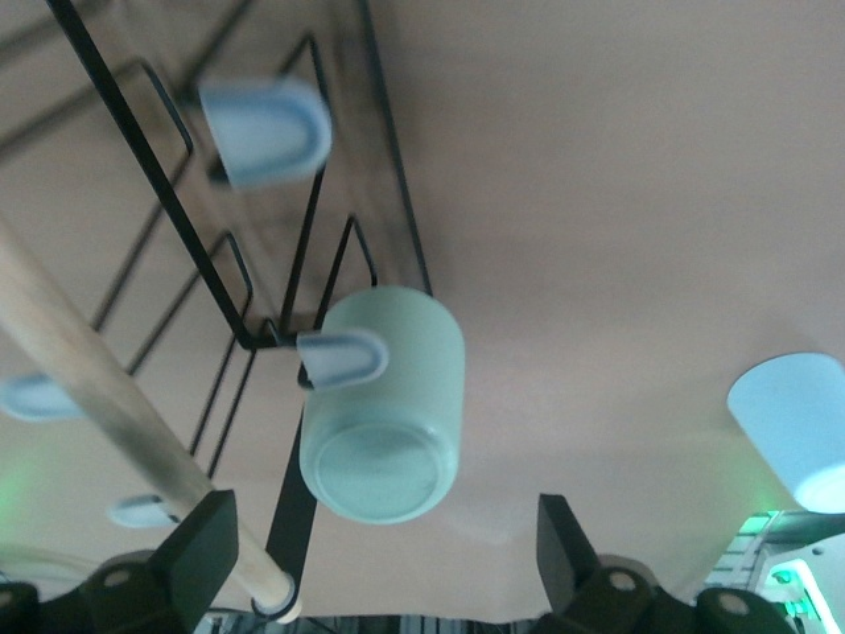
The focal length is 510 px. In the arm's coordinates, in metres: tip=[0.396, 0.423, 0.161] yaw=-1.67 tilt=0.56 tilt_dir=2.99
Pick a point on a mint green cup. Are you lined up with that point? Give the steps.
Mint green cup: pixel (386, 414)
Where the gripper would land: (400, 398)
Offset right in the picture ~ -0.005 m
Offset up in the picture ~ -0.001 m
Picture right, in the arm's axes = (cos(yaw), sin(yaw)) = (cos(-1.67), sin(-1.67)) = (-0.099, -0.995)
Picture up, in the arm's axes = (-sin(yaw), cos(yaw)) = (0.995, -0.099)
Move = offset right * picture right + offset up * picture up = -0.005 * (-0.099, -0.995) + (-0.001) * (0.995, -0.099) = (-0.001, 0.005) m
Goal = tip + move = (0.396, 0.423) + (-0.001, 0.005) = (0.395, 0.428) m
Distance to move = sqrt((-0.001)**2 + 0.005**2) = 0.005 m
Lined up (within 0.02 m)? 0.005 < 0.02, so yes
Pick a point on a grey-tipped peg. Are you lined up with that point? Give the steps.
Grey-tipped peg: pixel (341, 358)
Where the gripper would land: (400, 398)
Offset right in the picture ~ -0.014 m
Offset up in the picture ~ 0.043 m
Picture right, in the arm's axes = (cos(yaw), sin(yaw)) = (cos(-1.67), sin(-1.67)) = (-0.099, -0.995)
Picture up, in the arm's axes = (-sin(yaw), cos(yaw)) = (0.995, -0.099)
Move = offset right * picture right + offset up * picture up = -0.014 * (-0.099, -0.995) + 0.043 * (0.995, -0.099) = (0.044, 0.010) m
Goal = tip + move = (0.396, 0.423) + (0.044, 0.010) = (0.440, 0.433) m
Distance to move = sqrt(0.044**2 + 0.010**2) = 0.045 m
Lined up (within 0.02 m)? 0.045 >= 0.02, so no
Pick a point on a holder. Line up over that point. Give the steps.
Holder: pixel (402, 193)
Where the gripper would land: (400, 398)
Offset right in the picture ~ -0.006 m
Offset up in the picture ~ 0.029 m
Picture right, in the arm's axes = (cos(yaw), sin(yaw)) = (cos(-1.67), sin(-1.67)) = (-0.099, -0.995)
Picture up, in the arm's axes = (-sin(yaw), cos(yaw)) = (0.995, -0.099)
Move = offset right * picture right + offset up * picture up = -0.006 * (-0.099, -0.995) + 0.029 * (0.995, -0.099) = (0.029, 0.003) m
Goal = tip + move = (0.396, 0.423) + (0.029, 0.003) = (0.425, 0.426) m
Distance to move = sqrt(0.029**2 + 0.003**2) = 0.029 m
Lined up already (within 0.02 m)? 0.029 >= 0.02, so no
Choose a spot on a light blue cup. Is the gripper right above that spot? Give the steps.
Light blue cup: pixel (795, 428)
Where the gripper would land: (400, 398)
Offset right in the picture ~ 0.243 m
Offset up in the picture ~ -0.106 m
Picture right, in the arm's axes = (cos(yaw), sin(yaw)) = (cos(-1.67), sin(-1.67)) = (-0.099, -0.995)
Picture up, in the arm's axes = (-sin(yaw), cos(yaw)) = (0.995, -0.099)
Move = offset right * picture right + offset up * picture up = 0.243 * (-0.099, -0.995) + (-0.106) * (0.995, -0.099) = (-0.130, -0.231) m
Goal = tip + move = (0.396, 0.423) + (-0.130, -0.231) = (0.266, 0.192) m
Distance to move = sqrt((-0.130)**2 + (-0.231)**2) = 0.265 m
Lined up (within 0.02 m)? 0.265 >= 0.02, so no
